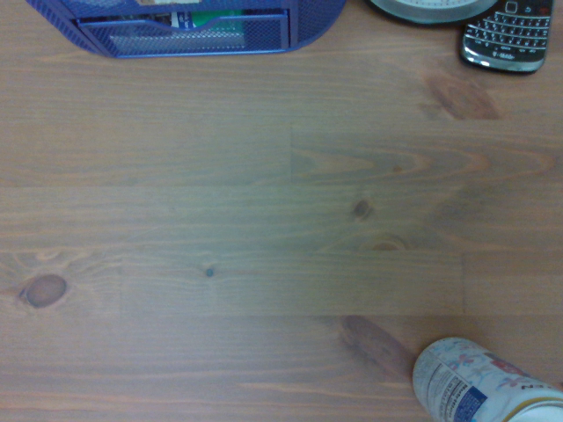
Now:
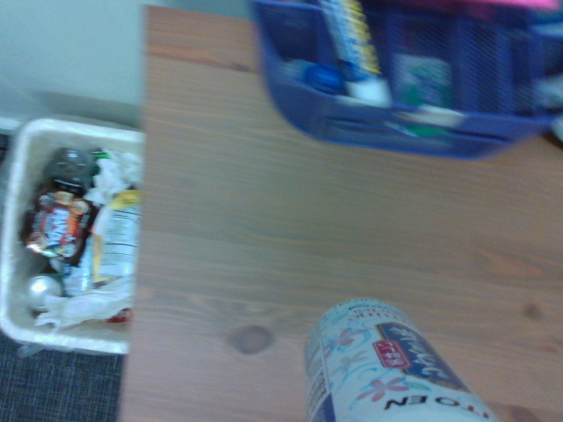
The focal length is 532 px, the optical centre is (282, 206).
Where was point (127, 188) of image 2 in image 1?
hidden
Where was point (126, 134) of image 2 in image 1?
hidden
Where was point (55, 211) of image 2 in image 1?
out of view
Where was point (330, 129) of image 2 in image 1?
[108, 40]
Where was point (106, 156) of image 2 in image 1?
hidden
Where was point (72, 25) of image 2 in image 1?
out of view
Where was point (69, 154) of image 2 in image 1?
out of view
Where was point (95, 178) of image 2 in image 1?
hidden
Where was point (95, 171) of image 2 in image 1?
hidden
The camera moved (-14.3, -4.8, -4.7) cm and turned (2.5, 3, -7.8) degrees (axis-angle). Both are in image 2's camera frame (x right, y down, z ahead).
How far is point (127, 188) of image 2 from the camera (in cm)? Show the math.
In image 1: hidden, so can't triangulate
Depth ≈ 89.6 cm
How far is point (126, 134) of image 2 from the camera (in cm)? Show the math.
In image 1: hidden, so can't triangulate
Depth ≈ 84.8 cm
